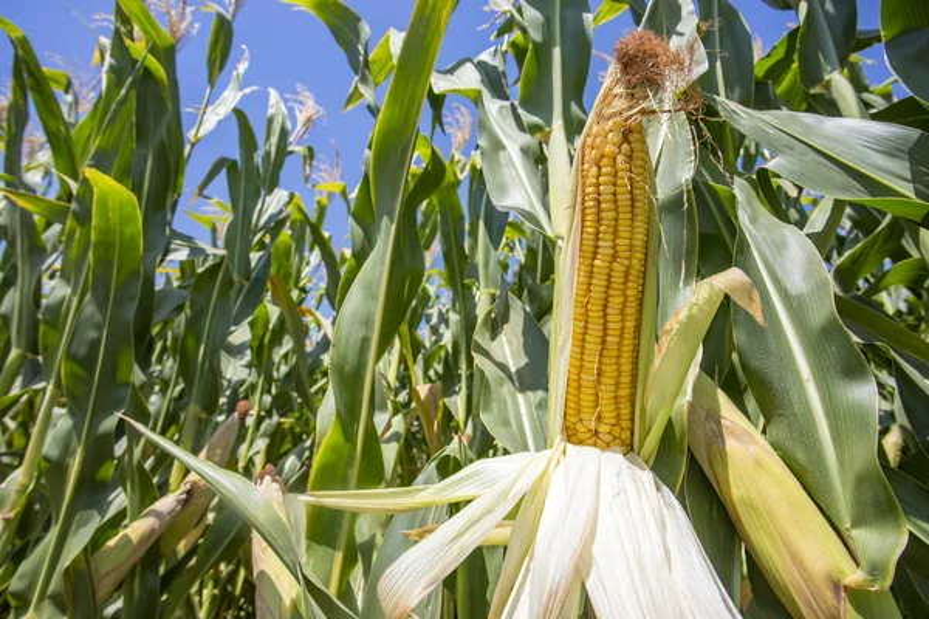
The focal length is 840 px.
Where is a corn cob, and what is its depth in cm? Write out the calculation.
Pixel: (609, 282)
Opposite edges: (599, 446), (612, 106)
Span in the image = sqrt((612 - 599)**2 + (446 - 106)**2) = 340 px
Real span ~ 20.8 cm
Distance from the camera = focal length * real span / span in the image = 840 * 20.8 / 340 = 51.4 cm
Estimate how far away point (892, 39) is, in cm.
64.5
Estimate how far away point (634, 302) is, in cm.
51.6
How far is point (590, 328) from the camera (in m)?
0.511
